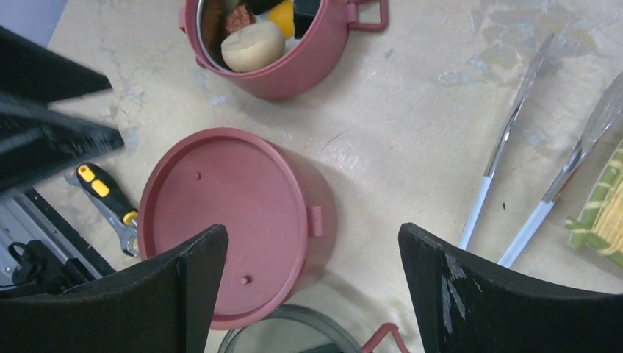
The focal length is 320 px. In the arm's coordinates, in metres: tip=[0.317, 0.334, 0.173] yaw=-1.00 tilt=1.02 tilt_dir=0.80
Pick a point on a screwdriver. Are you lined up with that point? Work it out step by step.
Screwdriver: pixel (98, 183)
Going straight down, the gripper lands at: (373, 235)
Error right in the image ≈ -0.323 m
Error up in the image ≈ 0.059 m
Image right, in the arm's axes = (cos(yaw), sin(yaw)) = (cos(-1.00), sin(-1.00)) = (0.540, -0.841)
Image up, in the arm's axes = (-sin(yaw), cos(yaw)) = (0.841, 0.540)
Move = error right × image right + error up × image up = -0.323 × (0.540, -0.841) + 0.059 × (0.841, 0.540) = (-0.125, 0.304) m
New position = tip + move = (0.317, 0.334) + (-0.125, 0.304) = (0.192, 0.638) m
Length of the move = √((-0.125)² + 0.304²) = 0.329 m
Lined up (within 0.02 m)? 0.329 ≥ 0.02, so no
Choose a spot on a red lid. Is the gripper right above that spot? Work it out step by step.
Red lid: pixel (221, 182)
Going straight down, the gripper lands at: (373, 235)
Error right in the image ≈ -0.098 m
Error up in the image ≈ 0.040 m
Image right, in the arm's axes = (cos(yaw), sin(yaw)) = (cos(-1.00), sin(-1.00)) = (0.540, -0.841)
Image up, in the arm's axes = (-sin(yaw), cos(yaw)) = (0.841, 0.540)
Move = error right × image right + error up × image up = -0.098 × (0.540, -0.841) + 0.040 × (0.841, 0.540) = (-0.019, 0.104) m
New position = tip + move = (0.317, 0.334) + (-0.019, 0.104) = (0.298, 0.438) m
Length of the move = √((-0.019)² + 0.104²) = 0.106 m
Lined up (within 0.02 m)? 0.106 ≥ 0.02, so no
